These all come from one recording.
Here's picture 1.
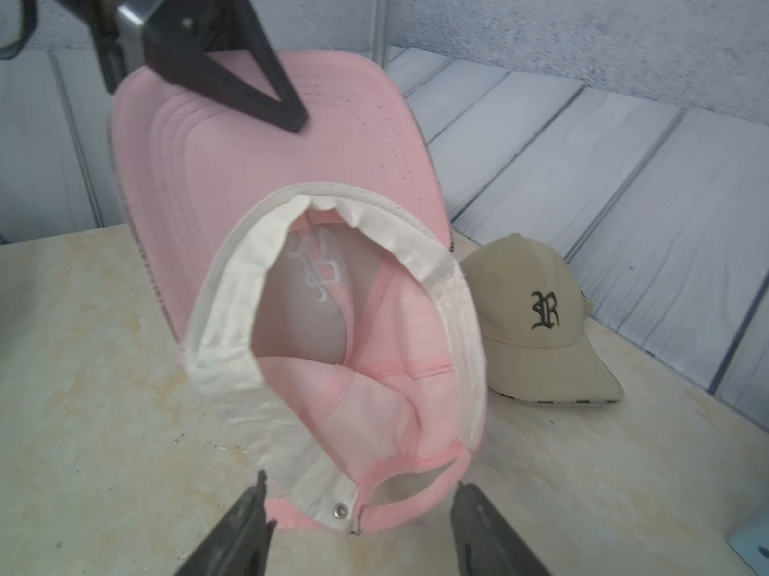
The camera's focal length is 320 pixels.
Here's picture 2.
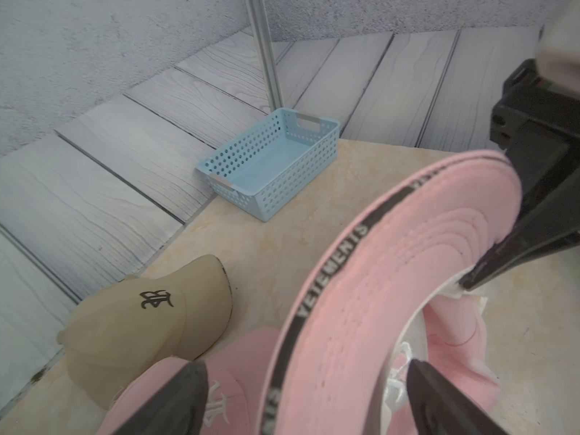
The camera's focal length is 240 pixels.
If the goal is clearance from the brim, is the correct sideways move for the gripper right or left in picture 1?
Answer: right
